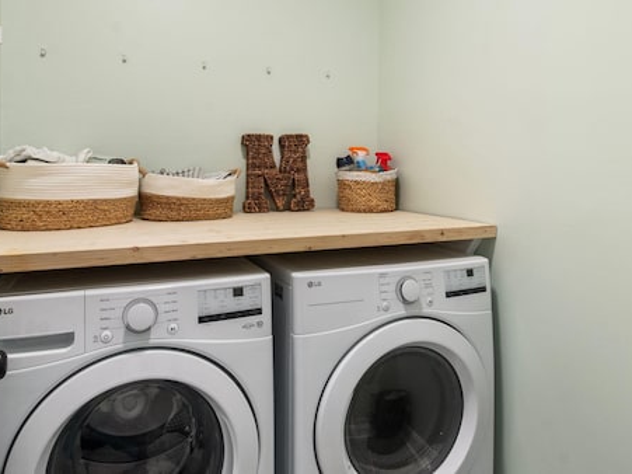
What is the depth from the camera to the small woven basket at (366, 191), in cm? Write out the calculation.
Opposite edges: (336, 191), (396, 191)
Real span parallel to the image plane ≈ 22.6 cm
Apparent span = 396 − 336 = 60 px
Focal length ≈ 510 px
Distance = focal length × real span ÷ apparent span = 510 × 22.6 ÷ 60 = 192.1 cm
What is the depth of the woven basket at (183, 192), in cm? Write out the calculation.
Opposite edges: (139, 197), (236, 194)
Real span parallel to the image plane ≈ 31.3 cm
Apparent span = √((236 − 139)² + (197 − 194)²) = 97 px
Distance = focal length × real span ÷ apparent span = 510 × 31.3 ÷ 97 = 164.6 cm
